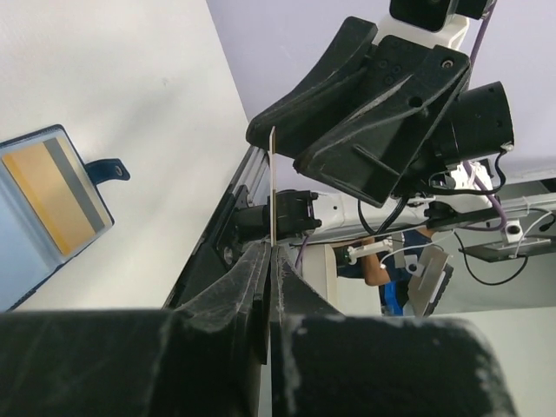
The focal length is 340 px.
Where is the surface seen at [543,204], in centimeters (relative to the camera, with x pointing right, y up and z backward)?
(59.4, 1.7, -76.3)

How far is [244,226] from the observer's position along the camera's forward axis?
1.950ft

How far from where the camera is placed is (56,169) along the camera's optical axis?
0.274m

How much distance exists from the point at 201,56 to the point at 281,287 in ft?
1.949

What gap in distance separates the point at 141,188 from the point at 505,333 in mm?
2946

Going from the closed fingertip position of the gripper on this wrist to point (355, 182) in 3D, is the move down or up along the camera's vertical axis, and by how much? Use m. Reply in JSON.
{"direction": "up", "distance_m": 0.033}

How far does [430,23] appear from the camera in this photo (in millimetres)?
221

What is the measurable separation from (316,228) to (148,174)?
0.897 ft

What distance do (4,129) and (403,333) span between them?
31.6 centimetres

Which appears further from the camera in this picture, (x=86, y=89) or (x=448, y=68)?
(x=86, y=89)

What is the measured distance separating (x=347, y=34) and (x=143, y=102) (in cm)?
28.8

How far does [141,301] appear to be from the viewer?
1.178ft

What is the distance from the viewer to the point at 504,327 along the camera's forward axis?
252.4cm

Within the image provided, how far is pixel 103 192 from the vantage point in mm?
333

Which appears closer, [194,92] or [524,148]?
[194,92]

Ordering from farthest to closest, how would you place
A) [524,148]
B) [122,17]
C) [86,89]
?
1. [524,148]
2. [122,17]
3. [86,89]

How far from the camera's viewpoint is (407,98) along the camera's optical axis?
0.192 meters

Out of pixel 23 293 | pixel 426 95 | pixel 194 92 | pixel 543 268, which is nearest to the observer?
pixel 426 95

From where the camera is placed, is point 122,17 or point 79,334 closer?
point 79,334

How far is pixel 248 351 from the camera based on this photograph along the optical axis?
6.9 cm

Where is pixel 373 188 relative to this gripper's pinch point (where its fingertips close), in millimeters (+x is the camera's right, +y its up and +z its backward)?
(62, 31, -61)

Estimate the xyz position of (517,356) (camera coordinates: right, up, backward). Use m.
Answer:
(1.681, -1.033, -2.397)

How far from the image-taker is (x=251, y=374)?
0.261ft

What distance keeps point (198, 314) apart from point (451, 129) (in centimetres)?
25.9

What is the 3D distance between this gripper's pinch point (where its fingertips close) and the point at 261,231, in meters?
0.441

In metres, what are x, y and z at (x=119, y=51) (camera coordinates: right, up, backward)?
(-0.186, 0.183, -0.385)

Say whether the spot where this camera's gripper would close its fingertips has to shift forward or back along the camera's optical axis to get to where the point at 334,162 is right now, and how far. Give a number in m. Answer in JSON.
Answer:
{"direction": "forward", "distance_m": 0.025}
